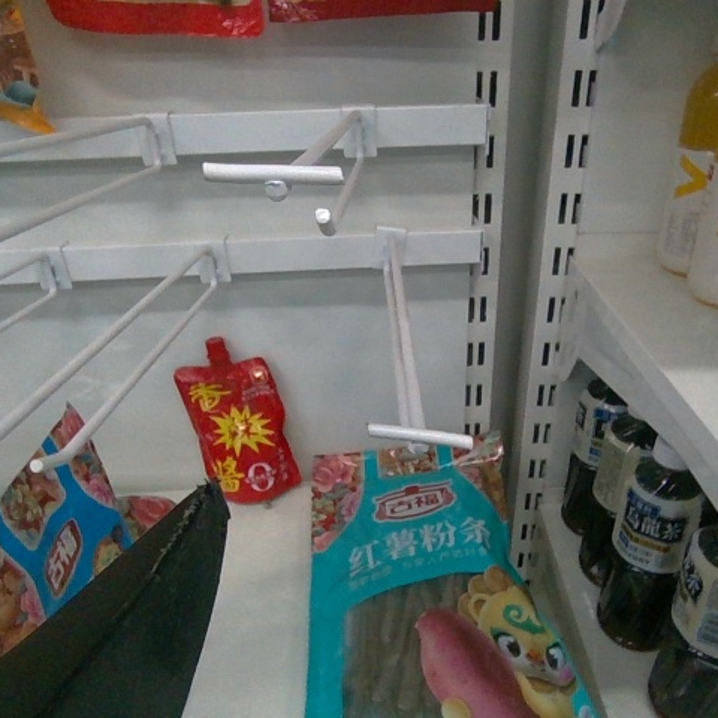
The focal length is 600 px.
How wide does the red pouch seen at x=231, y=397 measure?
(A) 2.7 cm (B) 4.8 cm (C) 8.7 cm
C
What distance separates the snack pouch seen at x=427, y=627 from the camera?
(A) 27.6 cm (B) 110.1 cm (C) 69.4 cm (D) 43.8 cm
D
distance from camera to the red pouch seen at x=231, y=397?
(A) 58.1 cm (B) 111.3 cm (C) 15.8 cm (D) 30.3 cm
A
